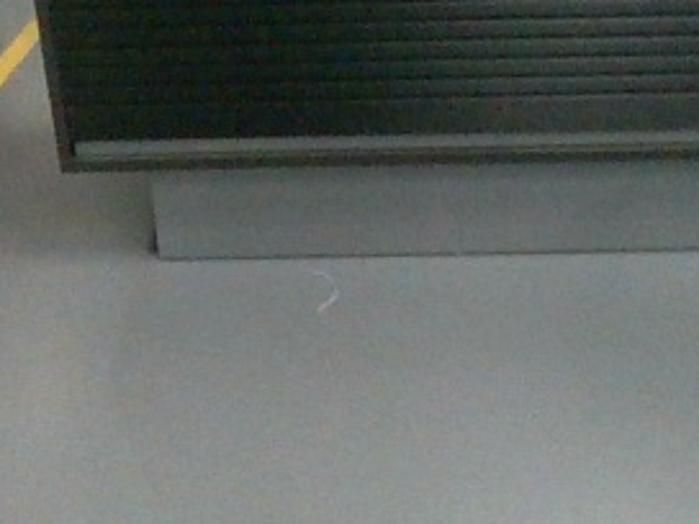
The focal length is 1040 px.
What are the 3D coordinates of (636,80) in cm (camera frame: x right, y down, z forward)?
(32.0, -20.2, 117.8)

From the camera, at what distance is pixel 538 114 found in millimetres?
1192

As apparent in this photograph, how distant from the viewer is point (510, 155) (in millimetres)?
1216

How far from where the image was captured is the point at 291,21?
1145mm

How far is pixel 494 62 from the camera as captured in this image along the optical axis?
1165 mm

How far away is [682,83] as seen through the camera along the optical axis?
3.875 ft

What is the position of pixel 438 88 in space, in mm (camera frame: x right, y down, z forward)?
(98, -194, 1178)

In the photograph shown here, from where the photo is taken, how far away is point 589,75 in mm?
1175

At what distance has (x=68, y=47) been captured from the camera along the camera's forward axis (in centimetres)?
116.1

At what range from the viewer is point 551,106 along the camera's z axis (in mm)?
1189

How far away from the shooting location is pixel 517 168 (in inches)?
50.71

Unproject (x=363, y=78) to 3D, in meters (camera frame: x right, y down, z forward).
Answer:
(0.015, -0.205, 1.173)
